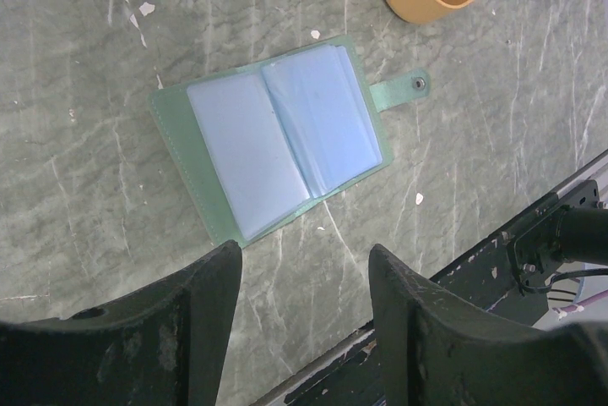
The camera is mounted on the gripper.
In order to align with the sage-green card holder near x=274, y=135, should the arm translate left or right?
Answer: left
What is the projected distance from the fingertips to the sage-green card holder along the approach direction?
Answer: 10 centimetres
